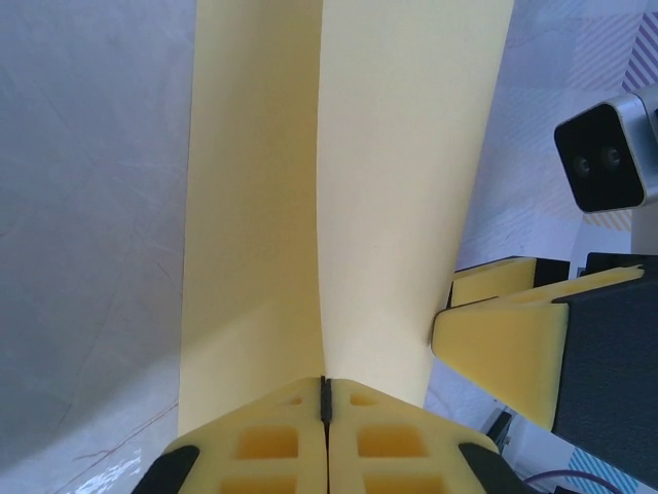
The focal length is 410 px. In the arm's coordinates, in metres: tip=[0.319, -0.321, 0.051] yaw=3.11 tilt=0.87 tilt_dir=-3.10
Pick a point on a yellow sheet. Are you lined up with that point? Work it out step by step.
Yellow sheet: at (241, 309)
Spot straight below the gripper: (252, 356)
Gap right in the image ≈ 0.000 m
Gap up in the image ≈ 0.014 m
Image right, in the arm's axes = (cos(yaw), sin(yaw)) = (cos(3.11), sin(3.11)) = (-1.000, 0.032)
Image up, in the arm's axes = (-sin(yaw), cos(yaw)) = (-0.032, -1.000)
Move = gap right * image right + gap up * image up = 0.000 * (-1.000, 0.032) + 0.014 * (-0.032, -1.000) = (0.000, -0.014) m
New position = tip + move = (0.319, -0.321) + (0.000, -0.014) = (0.319, -0.335) m
Distance to move = sqrt(0.000^2 + (-0.014)^2) = 0.014 m
Lined up (within 0.02 m)? 0.014 < 0.02, so yes
